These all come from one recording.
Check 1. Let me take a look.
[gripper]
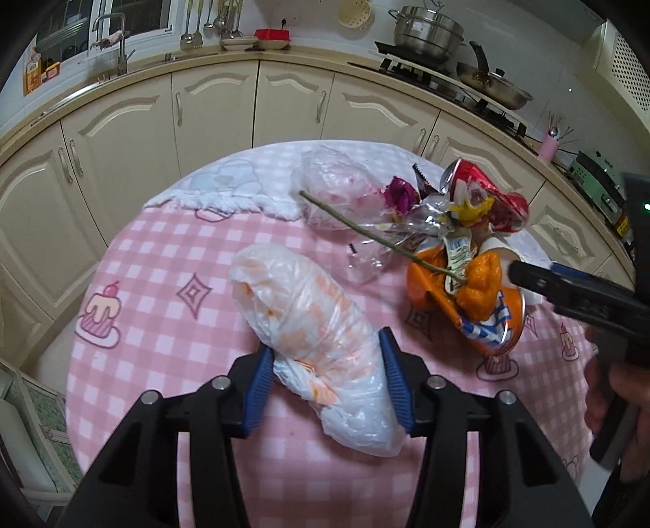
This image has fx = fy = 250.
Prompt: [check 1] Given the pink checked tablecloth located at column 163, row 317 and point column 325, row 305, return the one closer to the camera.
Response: Point column 325, row 305, I think.

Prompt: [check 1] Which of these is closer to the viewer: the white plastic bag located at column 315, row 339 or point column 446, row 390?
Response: The closer one is point column 446, row 390.

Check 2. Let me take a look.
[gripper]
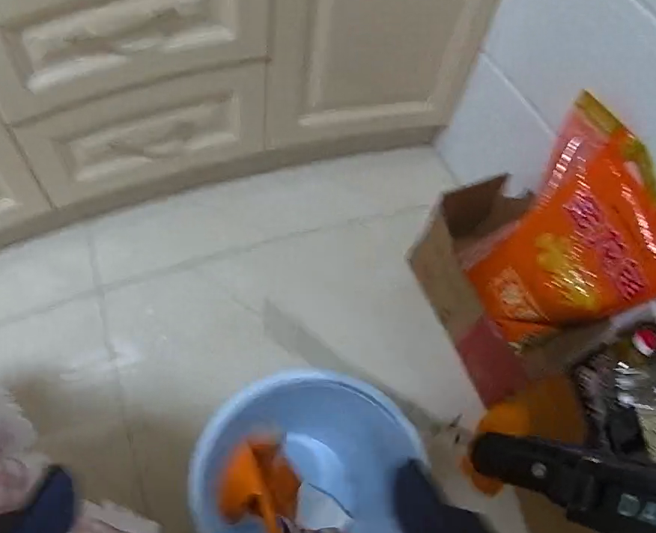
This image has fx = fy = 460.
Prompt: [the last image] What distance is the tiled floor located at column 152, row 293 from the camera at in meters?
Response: Close to 0.771 m.

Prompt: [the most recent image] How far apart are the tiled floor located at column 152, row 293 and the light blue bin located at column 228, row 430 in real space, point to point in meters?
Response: Straight line: 0.397 m.

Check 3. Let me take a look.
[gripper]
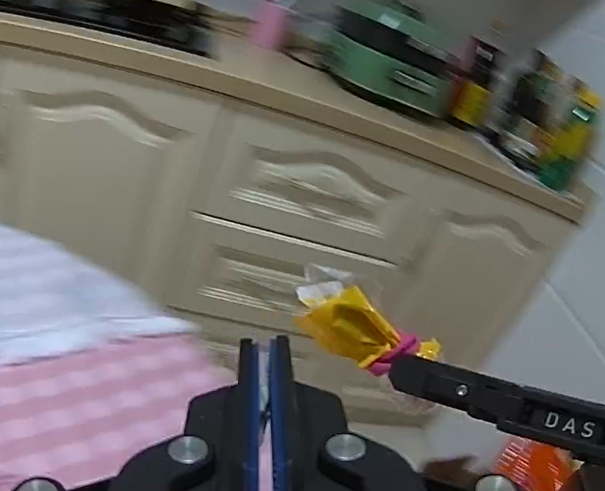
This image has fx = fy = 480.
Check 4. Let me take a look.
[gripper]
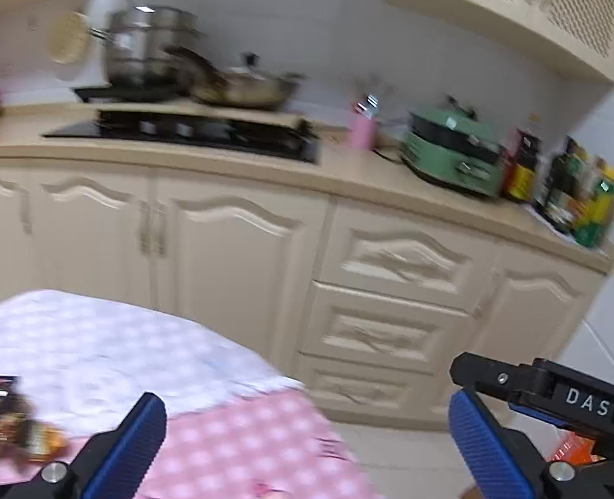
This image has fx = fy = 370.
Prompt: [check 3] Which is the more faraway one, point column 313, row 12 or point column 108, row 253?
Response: Point column 313, row 12 is further away.

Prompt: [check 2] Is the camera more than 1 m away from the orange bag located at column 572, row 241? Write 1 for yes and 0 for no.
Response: 0

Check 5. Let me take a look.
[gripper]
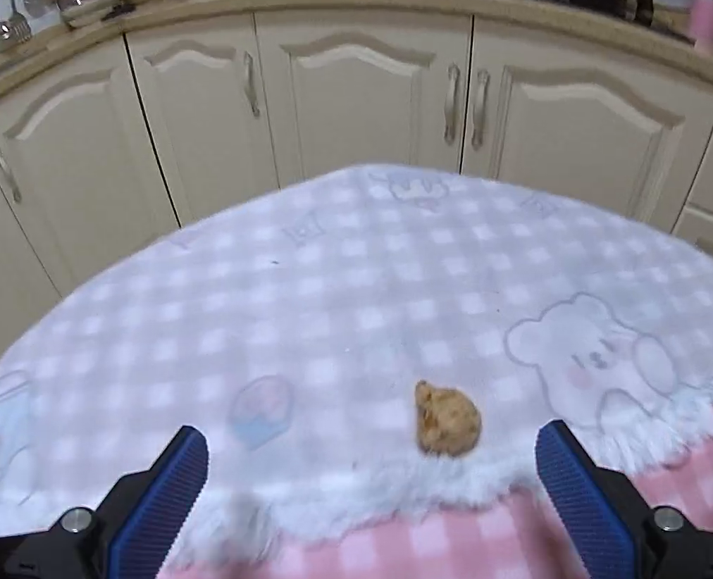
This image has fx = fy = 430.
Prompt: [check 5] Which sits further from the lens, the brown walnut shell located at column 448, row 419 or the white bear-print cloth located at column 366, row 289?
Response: The white bear-print cloth is further away.

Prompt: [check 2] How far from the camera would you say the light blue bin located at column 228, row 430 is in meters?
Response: I'd say 0.457 m.

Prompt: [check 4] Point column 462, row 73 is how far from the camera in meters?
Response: About 1.114 m.

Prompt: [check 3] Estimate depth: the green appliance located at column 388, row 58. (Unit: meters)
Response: Around 0.873 m.

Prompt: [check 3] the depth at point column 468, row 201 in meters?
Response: The camera is 0.921 m from point column 468, row 201.

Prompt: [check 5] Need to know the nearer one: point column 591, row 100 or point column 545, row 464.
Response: Point column 545, row 464, it seems.

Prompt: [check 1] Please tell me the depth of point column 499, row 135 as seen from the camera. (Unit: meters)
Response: Looks like 0.538 m.

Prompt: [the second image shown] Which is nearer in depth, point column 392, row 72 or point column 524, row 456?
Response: Closer: point column 524, row 456

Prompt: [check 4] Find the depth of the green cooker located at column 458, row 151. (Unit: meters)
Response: Maybe 0.829 m.

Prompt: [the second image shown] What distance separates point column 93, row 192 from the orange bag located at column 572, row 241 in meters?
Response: 0.789 m or so.

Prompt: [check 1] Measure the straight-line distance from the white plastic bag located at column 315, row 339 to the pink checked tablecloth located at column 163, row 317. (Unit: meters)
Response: Close to 0.107 m.

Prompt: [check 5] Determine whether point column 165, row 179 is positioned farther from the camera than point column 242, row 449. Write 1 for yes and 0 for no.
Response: 1

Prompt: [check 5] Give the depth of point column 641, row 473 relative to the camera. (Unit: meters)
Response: Around 0.131 m.

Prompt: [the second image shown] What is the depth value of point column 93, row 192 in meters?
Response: I'd say 0.745 m.

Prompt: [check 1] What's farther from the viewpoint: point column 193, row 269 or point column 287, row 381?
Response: The more distant is point column 193, row 269.

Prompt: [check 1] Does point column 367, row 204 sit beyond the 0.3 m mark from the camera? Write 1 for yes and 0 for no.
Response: 0

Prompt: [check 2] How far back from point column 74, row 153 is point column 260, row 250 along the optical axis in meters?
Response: About 0.200 m further away.

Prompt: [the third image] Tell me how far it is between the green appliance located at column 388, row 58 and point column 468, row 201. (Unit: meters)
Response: 0.320 m

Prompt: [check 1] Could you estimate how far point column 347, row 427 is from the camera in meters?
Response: About 0.090 m from the camera.

